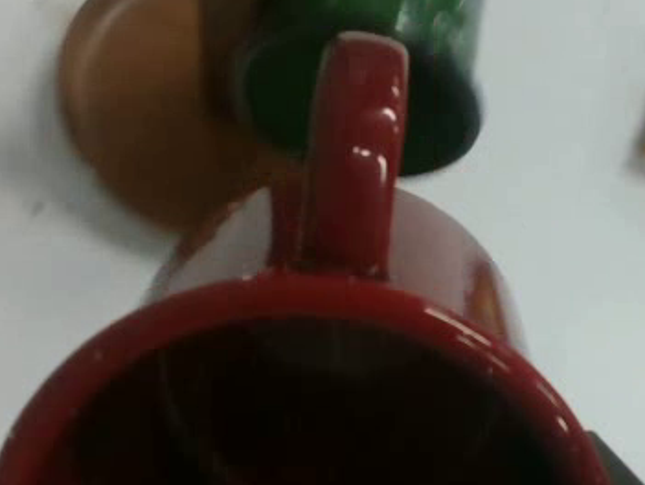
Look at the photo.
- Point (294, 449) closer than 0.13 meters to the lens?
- no
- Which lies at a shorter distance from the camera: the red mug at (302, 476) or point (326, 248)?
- point (326, 248)
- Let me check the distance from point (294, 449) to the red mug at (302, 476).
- 0.5 centimeters
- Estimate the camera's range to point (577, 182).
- 50.1 centimeters
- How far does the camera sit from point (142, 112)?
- 48.1 centimeters
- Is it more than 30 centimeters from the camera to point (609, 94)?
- yes
